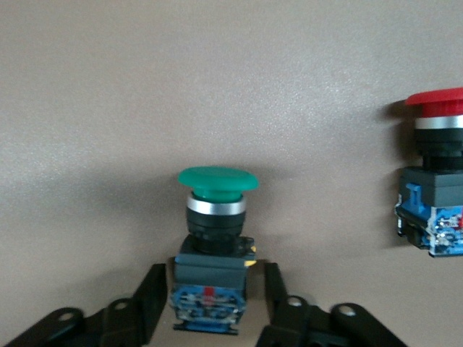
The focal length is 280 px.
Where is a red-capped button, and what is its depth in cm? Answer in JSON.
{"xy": [443, 103], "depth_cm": 12.4}
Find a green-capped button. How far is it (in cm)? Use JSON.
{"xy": [219, 184], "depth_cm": 12.5}
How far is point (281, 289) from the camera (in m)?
0.127
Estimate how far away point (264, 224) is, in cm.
15.6
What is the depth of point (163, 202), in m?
0.155
